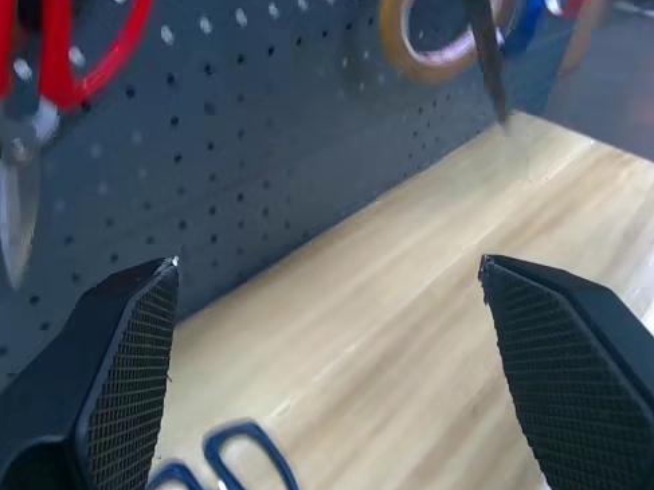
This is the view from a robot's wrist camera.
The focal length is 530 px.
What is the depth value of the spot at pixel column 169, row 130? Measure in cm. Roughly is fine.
28
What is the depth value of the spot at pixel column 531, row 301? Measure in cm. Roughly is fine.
9
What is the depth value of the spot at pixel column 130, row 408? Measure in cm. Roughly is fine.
7
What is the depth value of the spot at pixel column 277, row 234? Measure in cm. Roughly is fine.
41
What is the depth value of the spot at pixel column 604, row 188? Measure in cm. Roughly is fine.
56
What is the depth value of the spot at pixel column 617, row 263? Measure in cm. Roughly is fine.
46
